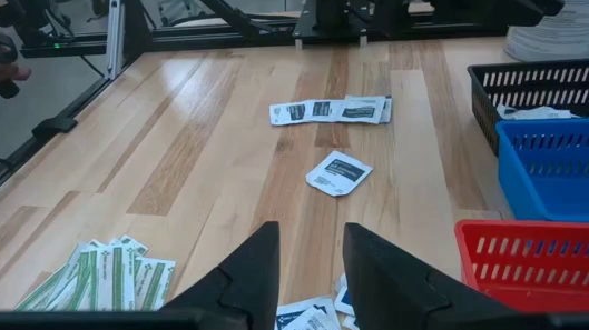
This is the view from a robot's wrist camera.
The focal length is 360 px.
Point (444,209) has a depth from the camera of 31.9 centimeters.
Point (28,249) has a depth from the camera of 32.8 centimeters.
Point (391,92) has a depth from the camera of 48.0 centimeters.
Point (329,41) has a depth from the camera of 61.5 centimeters.
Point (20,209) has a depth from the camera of 37.3 centimeters.
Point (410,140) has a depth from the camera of 39.8 centimeters.
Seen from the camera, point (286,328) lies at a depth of 24.3 centimeters.
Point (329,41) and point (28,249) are 51.3 centimeters apart.
